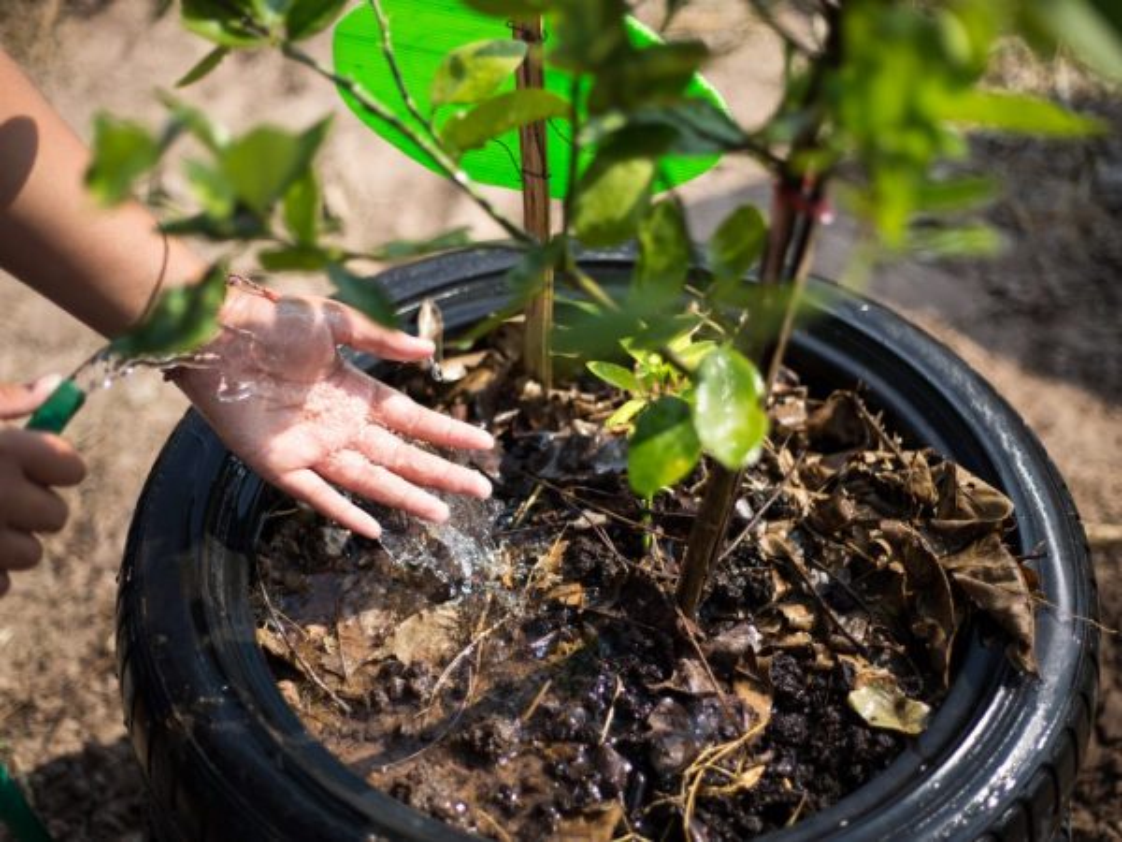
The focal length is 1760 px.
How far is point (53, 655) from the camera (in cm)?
177.2
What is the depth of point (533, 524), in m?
1.412
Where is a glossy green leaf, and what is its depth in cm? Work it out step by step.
Position in the image: (1018, 115)
Endpoints: (947, 103), (1104, 128)
Size in pixels = √((1104 − 947)² + (128 − 103)²) = 159 px
Actual size ≈ 7.5 cm
Distance = focal length × actual size ÷ size in pixels = 1760 × 7.5 ÷ 159 = 83.0 cm
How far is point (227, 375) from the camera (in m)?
1.357
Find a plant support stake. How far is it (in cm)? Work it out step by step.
Position in the image: (537, 208)
Endpoints: (530, 21), (548, 388)
Size in pixels = √((548 − 530)² + (388 − 21)²) = 367 px
Actual size ≈ 28.3 cm
Distance = focal length × actual size ÷ size in pixels = 1760 × 28.3 ÷ 367 = 135.7 cm
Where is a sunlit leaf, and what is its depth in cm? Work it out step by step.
Position in the image: (500, 116)
Endpoints: (440, 137), (561, 98)
Size in pixels = √((561 − 440)² + (137 − 98)²) = 127 px
Actual size ≈ 7.7 cm
Distance = focal length × actual size ÷ size in pixels = 1760 × 7.7 ÷ 127 = 106.7 cm
